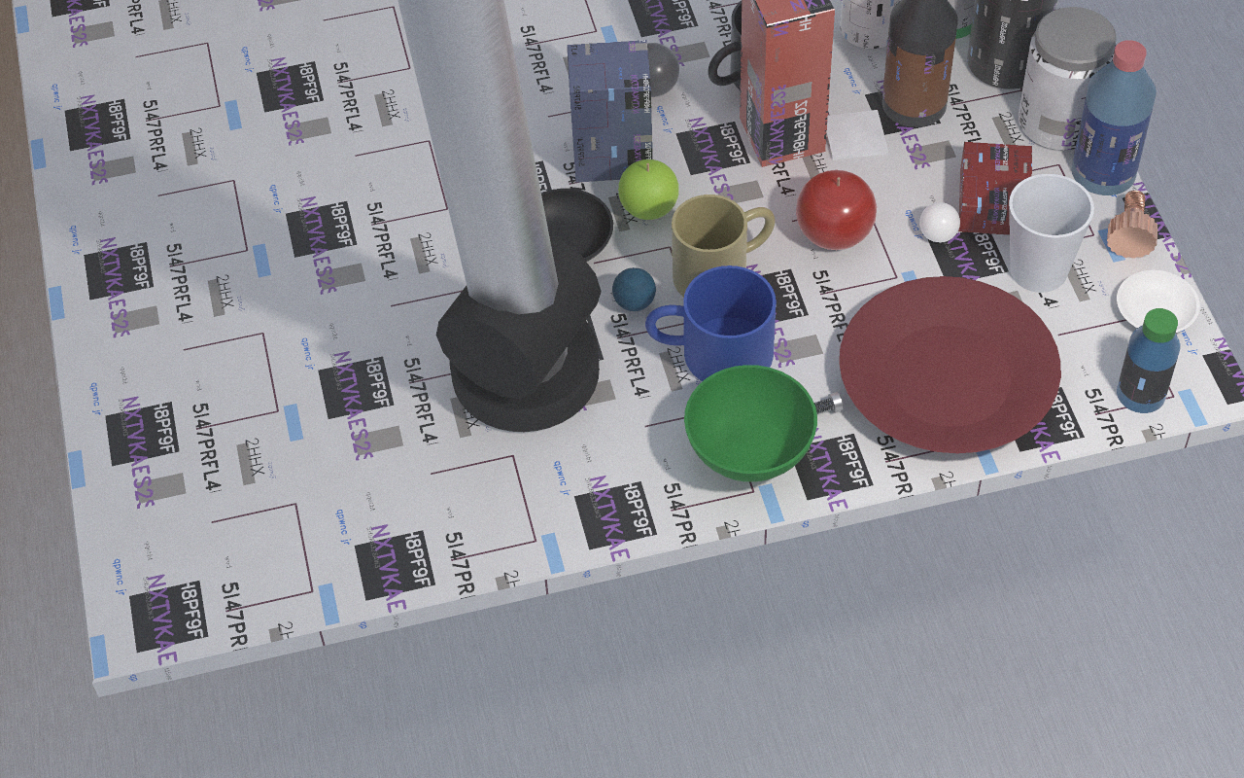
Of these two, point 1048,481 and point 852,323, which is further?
point 1048,481

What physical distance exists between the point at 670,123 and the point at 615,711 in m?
0.725

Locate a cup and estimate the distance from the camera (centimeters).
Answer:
(1047, 229), 215.4 centimeters

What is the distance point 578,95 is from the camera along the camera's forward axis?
2.144 m

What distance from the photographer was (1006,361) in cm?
209.3

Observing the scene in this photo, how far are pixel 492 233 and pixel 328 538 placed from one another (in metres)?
0.335

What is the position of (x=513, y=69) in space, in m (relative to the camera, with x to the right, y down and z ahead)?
(-0.088, -0.260, 1.776)

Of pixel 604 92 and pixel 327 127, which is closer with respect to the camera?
pixel 604 92

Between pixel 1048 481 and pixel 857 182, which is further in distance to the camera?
pixel 1048 481

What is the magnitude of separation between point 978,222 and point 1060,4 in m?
1.190

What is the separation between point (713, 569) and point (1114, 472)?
1.731ft

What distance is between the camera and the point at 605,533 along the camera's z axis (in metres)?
1.996

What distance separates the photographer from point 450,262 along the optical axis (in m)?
2.191

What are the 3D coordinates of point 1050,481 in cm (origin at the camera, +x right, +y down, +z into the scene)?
(54.1, 11.7, 275.8)

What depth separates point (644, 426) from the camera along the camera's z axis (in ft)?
6.775

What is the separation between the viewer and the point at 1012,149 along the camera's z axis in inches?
86.73

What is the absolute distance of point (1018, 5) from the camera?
7.224 feet

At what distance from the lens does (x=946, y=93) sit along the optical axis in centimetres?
226.1
